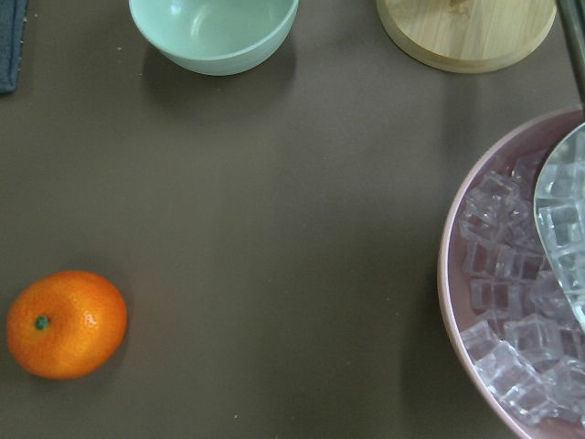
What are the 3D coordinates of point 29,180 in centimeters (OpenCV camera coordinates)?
(-22.5, -3.2, 35.9)

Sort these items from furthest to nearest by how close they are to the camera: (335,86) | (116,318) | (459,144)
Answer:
(335,86) > (459,144) > (116,318)

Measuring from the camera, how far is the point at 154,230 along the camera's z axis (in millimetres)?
339

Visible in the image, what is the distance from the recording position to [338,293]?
316 millimetres

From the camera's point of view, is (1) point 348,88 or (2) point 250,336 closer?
(2) point 250,336

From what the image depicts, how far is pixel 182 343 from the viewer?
0.315 meters

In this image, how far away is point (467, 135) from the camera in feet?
1.110

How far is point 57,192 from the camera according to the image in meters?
0.355

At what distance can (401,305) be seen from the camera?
1.015 ft

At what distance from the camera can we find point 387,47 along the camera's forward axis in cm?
36.5

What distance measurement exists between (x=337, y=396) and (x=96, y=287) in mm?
184

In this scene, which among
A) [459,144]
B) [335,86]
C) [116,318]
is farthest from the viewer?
[335,86]

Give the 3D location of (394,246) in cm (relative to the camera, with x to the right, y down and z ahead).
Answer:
(7.6, 2.2, 32.1)

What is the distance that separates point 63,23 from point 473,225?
40.3 centimetres

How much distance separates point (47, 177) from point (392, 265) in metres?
0.295

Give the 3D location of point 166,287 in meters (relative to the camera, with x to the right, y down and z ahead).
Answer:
(-0.098, 0.054, 0.327)

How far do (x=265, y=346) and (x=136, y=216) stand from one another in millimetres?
147

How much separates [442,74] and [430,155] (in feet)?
0.241

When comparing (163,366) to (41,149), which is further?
(41,149)

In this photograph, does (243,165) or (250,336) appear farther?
(243,165)

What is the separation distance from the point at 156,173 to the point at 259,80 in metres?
0.119

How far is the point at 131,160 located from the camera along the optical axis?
0.357m

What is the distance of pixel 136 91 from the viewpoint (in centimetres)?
37.3
